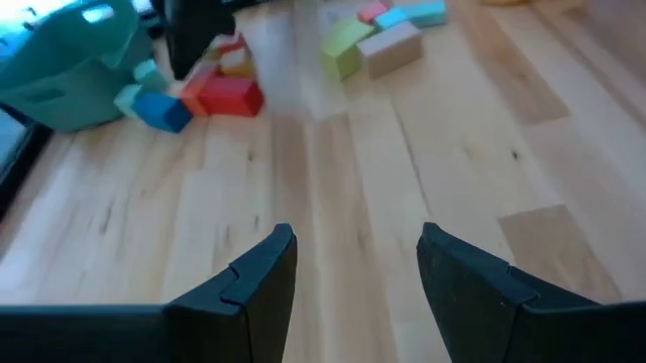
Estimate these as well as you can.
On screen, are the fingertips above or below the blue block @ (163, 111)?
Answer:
below
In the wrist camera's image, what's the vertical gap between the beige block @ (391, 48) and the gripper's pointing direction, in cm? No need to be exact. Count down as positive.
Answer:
-7
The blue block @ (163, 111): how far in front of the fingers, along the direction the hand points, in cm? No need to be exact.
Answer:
27
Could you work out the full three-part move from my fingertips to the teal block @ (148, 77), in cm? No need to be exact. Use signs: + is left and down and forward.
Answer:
24, -4, 34
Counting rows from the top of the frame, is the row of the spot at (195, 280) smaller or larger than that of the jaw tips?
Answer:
larger
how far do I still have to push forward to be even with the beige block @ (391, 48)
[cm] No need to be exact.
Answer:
26
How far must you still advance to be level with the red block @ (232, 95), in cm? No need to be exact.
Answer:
26
